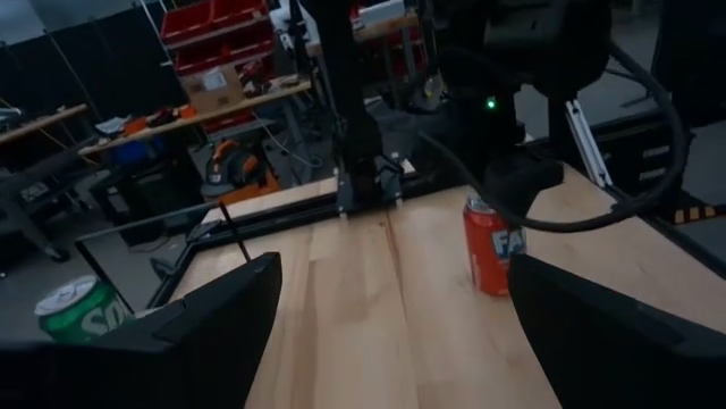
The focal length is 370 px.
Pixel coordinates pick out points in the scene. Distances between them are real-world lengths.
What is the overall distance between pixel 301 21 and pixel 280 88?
502 mm

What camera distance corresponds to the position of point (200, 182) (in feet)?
9.83

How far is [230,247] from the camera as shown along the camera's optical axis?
717mm

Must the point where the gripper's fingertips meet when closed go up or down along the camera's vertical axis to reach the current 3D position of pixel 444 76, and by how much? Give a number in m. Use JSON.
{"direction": "up", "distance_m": 0.137}

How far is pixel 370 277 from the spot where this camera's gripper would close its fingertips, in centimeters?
43.4

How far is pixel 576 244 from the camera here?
486 mm

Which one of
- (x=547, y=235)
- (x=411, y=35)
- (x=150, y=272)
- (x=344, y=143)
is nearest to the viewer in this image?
(x=547, y=235)

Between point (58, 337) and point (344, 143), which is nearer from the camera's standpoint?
point (58, 337)

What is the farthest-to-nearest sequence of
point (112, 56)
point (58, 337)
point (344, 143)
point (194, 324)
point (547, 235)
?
1. point (112, 56)
2. point (344, 143)
3. point (547, 235)
4. point (58, 337)
5. point (194, 324)

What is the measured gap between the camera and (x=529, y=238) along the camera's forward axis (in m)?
0.52

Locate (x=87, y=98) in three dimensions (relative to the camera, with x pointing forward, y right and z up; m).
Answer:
(3.907, -2.986, 1.180)

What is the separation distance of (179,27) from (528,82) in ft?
13.82

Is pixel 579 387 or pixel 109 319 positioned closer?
pixel 579 387

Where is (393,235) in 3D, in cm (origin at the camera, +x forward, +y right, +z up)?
(61.2, 4.6, -4.6)

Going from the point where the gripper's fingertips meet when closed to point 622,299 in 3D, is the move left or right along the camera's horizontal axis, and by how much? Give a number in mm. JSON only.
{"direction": "right", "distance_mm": 43}

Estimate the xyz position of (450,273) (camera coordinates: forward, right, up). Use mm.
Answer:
(500, 116, -88)

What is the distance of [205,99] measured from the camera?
2.55m

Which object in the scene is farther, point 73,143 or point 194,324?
point 73,143

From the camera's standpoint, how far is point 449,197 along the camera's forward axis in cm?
66.8

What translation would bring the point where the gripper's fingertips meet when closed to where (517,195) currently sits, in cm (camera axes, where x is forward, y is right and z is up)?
(19.0, 11.5, 2.9)

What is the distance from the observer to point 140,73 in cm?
389.0

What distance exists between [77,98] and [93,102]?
0.499ft

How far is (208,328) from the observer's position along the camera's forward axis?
6.6 cm

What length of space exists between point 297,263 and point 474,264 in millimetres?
299

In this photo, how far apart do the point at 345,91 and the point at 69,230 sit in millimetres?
3881

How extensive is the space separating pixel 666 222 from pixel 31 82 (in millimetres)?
5271

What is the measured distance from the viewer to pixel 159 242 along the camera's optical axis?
9.096ft
